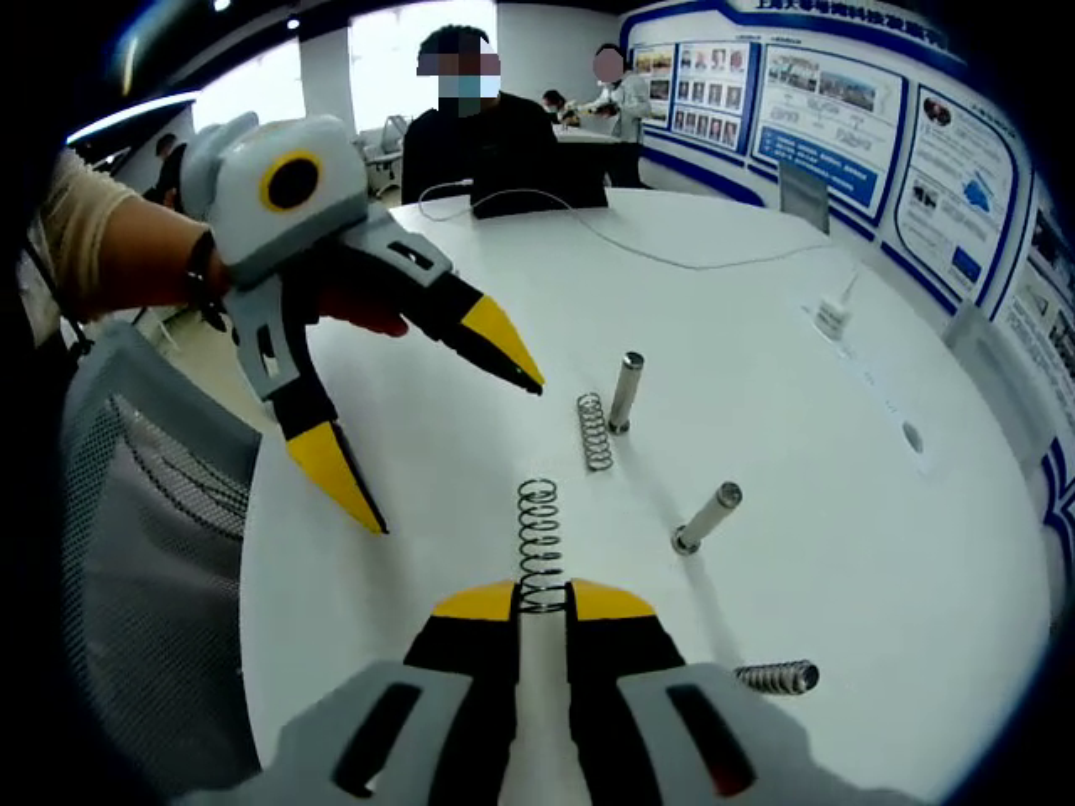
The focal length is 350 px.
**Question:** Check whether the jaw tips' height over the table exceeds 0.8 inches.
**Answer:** yep

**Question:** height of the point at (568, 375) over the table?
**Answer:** 0.0 inches

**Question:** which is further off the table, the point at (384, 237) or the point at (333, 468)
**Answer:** the point at (384, 237)

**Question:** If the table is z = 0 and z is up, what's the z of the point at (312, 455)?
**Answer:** 3.2 inches

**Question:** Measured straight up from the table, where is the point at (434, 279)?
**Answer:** 4.0 inches

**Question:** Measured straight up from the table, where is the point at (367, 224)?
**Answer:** 5.0 inches

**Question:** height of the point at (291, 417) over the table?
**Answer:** 3.5 inches

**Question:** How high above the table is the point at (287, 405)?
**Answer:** 3.6 inches

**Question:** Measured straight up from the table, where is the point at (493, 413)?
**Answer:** 0.0 inches

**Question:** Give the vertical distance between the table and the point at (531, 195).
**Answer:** 1.1 inches

